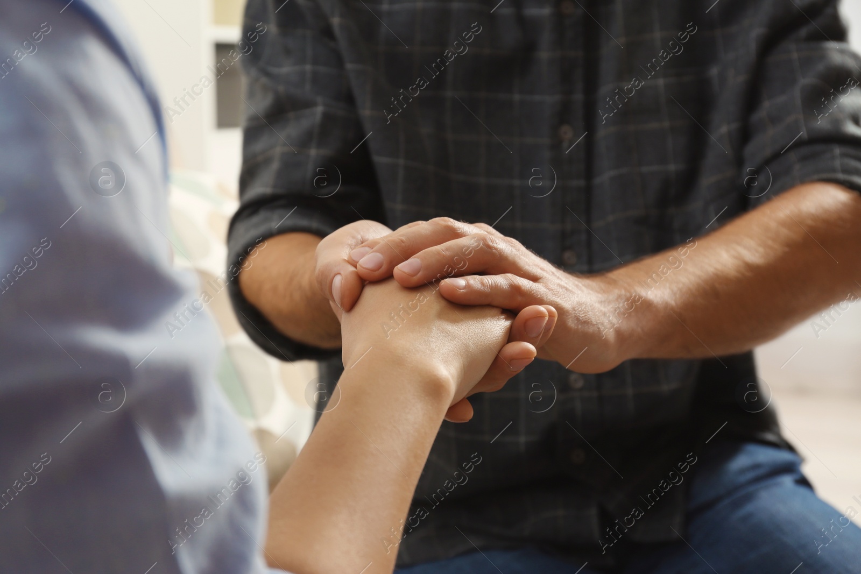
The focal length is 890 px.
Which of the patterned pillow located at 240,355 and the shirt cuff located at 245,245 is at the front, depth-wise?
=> The shirt cuff
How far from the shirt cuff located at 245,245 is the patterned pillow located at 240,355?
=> Around 0.158 meters
